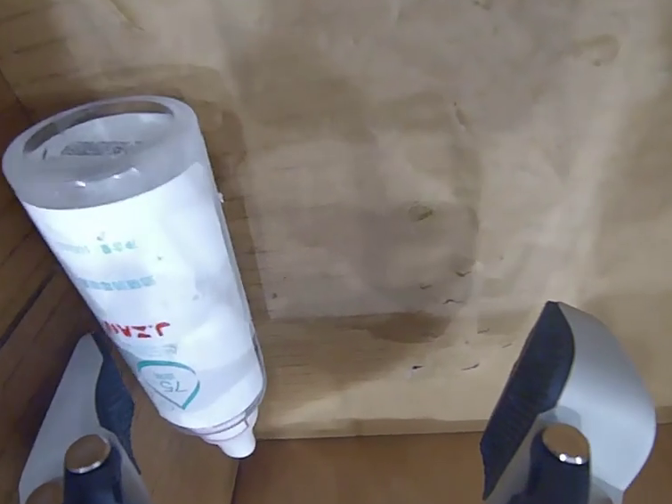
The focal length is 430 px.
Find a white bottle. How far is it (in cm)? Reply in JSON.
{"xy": [136, 267], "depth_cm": 10.2}
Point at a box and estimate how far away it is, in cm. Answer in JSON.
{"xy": [492, 44], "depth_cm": 10.0}
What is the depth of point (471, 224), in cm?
13.6
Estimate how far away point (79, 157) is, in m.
0.097
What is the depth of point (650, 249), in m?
0.139
